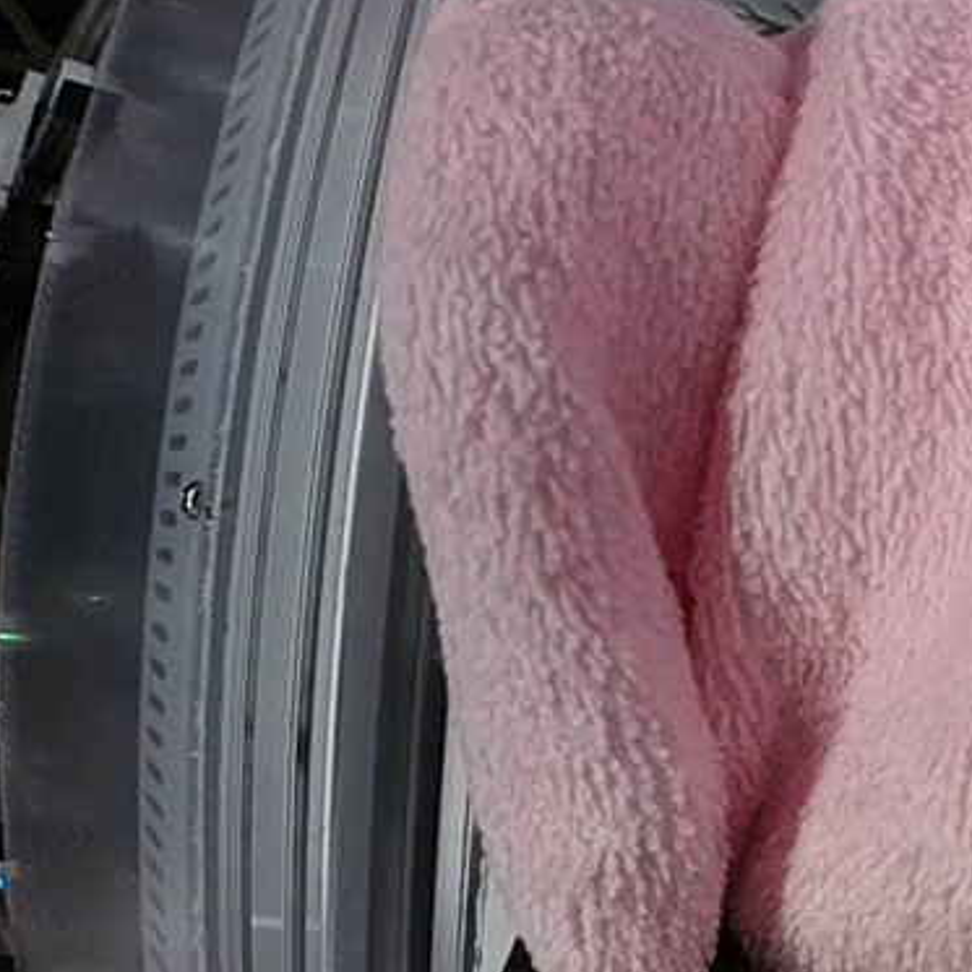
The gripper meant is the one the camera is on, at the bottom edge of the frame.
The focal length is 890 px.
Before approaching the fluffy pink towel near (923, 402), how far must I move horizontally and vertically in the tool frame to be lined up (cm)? The gripper should go 2.6 cm to the right and 6.1 cm up.
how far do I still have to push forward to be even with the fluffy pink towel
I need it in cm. About 1.0 cm.
